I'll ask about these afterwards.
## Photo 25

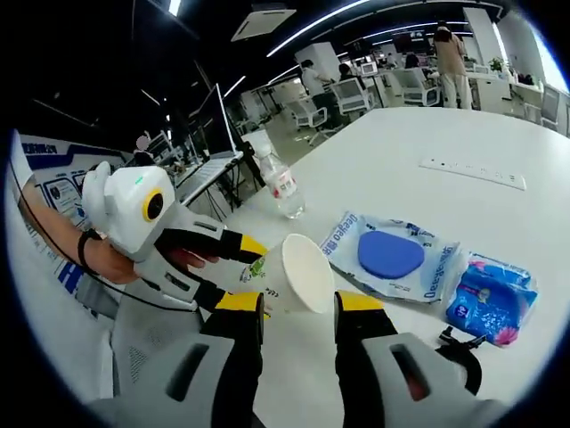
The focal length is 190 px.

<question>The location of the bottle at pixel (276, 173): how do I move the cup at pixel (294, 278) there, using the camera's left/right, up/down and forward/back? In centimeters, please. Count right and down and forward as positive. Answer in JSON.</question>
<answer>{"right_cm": -3.4, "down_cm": -12.2, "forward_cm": 23.3}</answer>
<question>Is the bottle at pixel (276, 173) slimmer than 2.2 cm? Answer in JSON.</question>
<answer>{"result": false}</answer>
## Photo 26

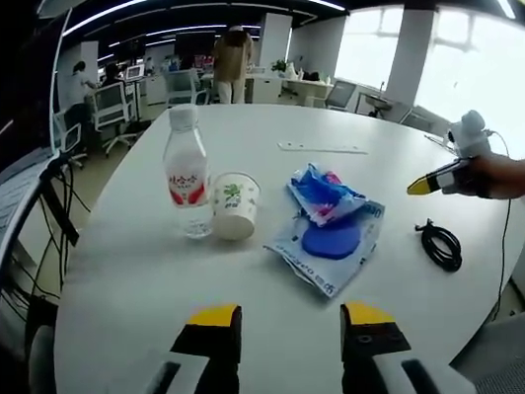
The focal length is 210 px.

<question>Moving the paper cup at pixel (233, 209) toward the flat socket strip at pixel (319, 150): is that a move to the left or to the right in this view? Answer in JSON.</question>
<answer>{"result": "right"}</answer>
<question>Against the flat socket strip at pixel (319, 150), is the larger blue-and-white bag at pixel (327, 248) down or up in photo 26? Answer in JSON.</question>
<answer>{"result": "down"}</answer>
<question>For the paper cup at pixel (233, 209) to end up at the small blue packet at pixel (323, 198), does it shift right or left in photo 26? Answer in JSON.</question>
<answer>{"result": "right"}</answer>
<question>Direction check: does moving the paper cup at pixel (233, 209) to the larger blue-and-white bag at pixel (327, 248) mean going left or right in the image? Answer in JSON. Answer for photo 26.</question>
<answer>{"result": "right"}</answer>
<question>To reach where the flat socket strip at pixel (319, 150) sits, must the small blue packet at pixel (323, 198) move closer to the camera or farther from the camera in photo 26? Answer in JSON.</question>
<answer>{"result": "farther"}</answer>
